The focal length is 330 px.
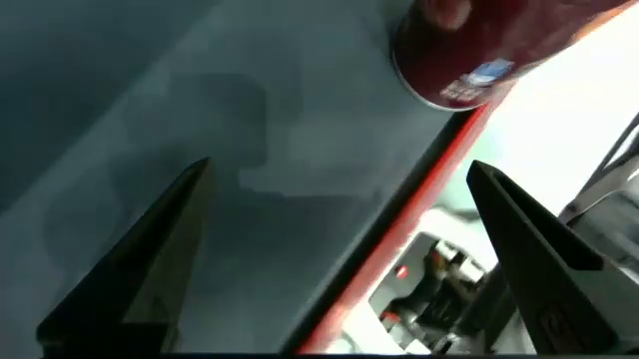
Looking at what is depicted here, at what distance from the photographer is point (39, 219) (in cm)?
15.5

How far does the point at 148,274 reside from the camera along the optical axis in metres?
0.075

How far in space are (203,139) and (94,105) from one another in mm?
57

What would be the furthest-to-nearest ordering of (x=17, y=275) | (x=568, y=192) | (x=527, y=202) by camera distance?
(x=568, y=192) → (x=17, y=275) → (x=527, y=202)

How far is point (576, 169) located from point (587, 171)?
1.4 cm

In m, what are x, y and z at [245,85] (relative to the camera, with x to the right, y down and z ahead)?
(-0.038, -0.053, 0.173)

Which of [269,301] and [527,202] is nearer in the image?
[527,202]

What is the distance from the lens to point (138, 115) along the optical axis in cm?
16.6

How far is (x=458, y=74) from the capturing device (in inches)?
5.68

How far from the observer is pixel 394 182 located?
0.565 feet

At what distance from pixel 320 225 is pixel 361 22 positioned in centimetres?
11.7

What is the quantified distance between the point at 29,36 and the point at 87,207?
9.4 cm

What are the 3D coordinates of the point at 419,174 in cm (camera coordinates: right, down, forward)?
(5.5, -0.6, 17.7)

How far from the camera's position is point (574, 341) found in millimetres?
74

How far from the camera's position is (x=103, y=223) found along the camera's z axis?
15.7 cm

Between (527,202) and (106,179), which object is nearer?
(527,202)

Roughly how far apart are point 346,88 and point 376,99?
0.057ft

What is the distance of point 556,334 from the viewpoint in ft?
0.264

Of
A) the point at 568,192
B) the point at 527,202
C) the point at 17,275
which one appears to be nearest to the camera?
the point at 527,202

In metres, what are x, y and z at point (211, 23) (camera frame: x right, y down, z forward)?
(-0.058, -0.088, 0.177)

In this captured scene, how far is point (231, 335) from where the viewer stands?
154 mm

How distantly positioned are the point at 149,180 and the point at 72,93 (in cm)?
6.0

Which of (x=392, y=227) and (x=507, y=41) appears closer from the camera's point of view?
(x=507, y=41)
